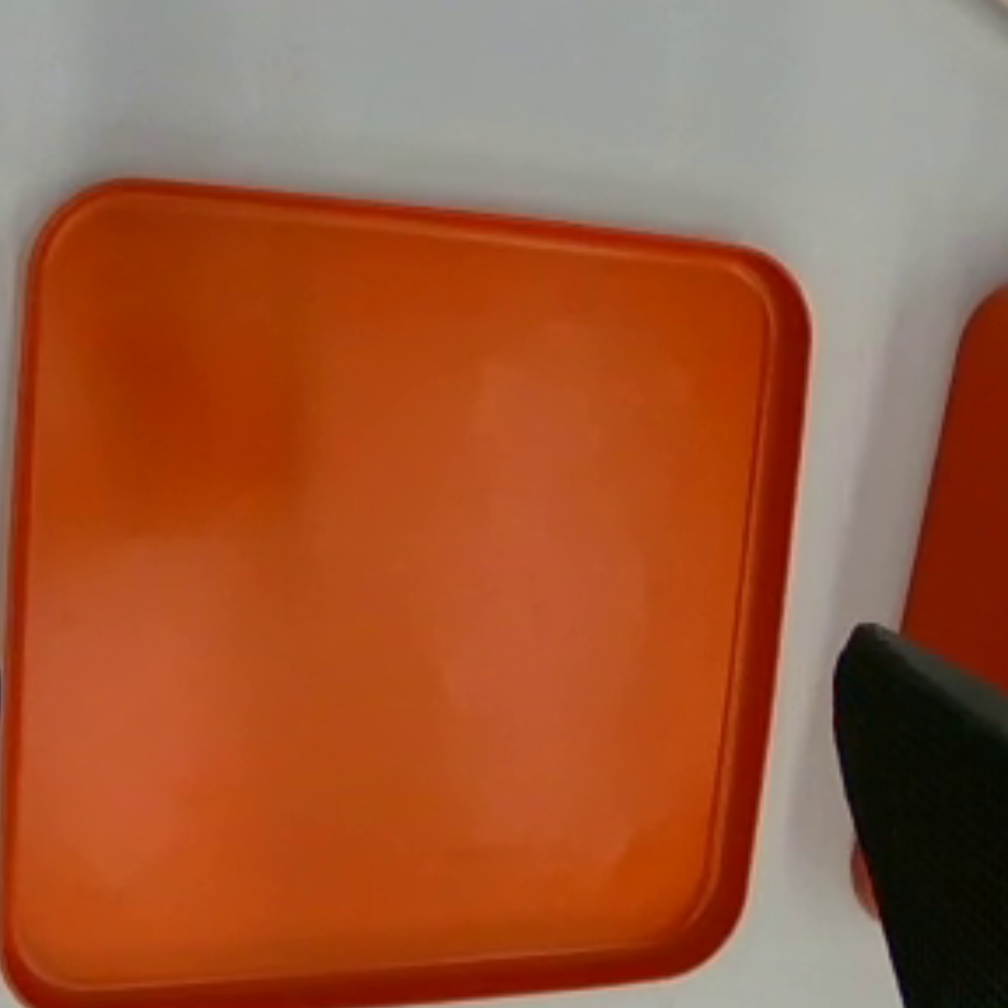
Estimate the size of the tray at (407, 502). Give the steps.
Real size: about 18.7 cm
Edge pixels: (372, 1002), (426, 213)
Apparent size = sqrt((426 - 372)^2 + (1002 - 213)^2) = 791 px
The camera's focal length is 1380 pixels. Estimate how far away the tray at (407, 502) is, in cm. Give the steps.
Depth = focal length * real size / apparent size = 1380 * 18.7 / 791 = 32.6 cm
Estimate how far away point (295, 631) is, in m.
0.313
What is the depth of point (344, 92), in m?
0.299
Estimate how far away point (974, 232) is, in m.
0.360
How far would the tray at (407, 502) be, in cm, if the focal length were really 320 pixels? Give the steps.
Depth = focal length * real size / apparent size = 320 * 18.7 / 791 = 7.6 cm
